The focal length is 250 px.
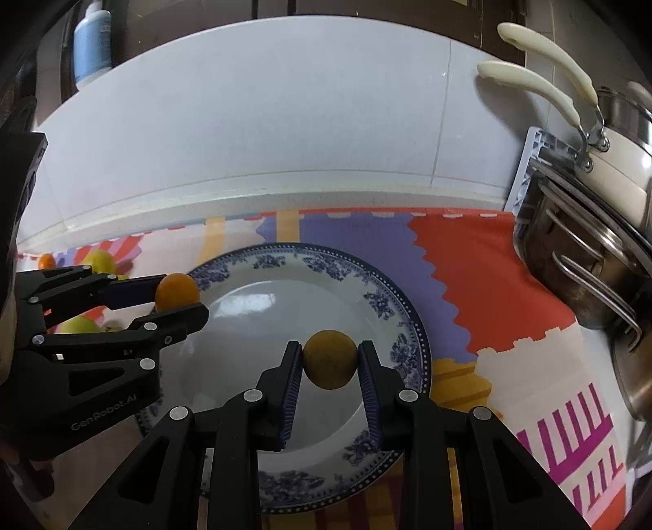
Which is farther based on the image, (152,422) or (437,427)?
(152,422)

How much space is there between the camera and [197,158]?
23.3 cm

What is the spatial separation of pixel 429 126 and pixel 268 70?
0.185m

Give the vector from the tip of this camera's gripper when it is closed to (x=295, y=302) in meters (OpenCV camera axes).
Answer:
(-0.029, -0.019, 0.070)

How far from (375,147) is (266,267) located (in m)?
0.175

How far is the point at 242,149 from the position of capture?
23.5 centimetres

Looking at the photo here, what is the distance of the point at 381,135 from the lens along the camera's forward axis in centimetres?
23.8

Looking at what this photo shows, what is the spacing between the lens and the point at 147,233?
0.265m

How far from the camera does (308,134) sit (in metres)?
0.234

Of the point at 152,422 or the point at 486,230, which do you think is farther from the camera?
the point at 486,230

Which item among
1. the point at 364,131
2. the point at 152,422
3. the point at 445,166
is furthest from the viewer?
the point at 445,166

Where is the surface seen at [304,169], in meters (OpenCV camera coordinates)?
(-0.028, -0.125, 0.262)

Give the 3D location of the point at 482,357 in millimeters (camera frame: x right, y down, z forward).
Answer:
(120, 60, 165)

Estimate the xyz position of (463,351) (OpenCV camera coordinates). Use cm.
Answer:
(10.4, 5.5, 17.0)

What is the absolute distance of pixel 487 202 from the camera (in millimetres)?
285

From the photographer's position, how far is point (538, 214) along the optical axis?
21.5cm

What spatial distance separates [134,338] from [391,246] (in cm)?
23.8

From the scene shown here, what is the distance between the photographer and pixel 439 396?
0.475ft

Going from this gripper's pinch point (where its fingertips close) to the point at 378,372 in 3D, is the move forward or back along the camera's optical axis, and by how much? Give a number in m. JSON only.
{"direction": "back", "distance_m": 0.042}

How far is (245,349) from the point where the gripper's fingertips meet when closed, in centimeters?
7.3

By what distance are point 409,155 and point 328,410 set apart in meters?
0.271

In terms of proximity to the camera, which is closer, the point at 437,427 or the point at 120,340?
the point at 437,427

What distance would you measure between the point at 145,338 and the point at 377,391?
9.8 centimetres

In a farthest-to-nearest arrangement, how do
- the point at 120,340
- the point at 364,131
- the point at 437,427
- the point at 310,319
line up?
the point at 364,131 > the point at 310,319 > the point at 120,340 > the point at 437,427

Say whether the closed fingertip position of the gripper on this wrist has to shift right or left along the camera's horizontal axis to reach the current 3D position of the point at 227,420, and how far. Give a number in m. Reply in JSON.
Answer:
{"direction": "left", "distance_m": 0.031}

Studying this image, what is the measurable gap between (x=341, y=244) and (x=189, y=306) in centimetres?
16.3

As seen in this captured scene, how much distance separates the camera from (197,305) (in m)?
0.135
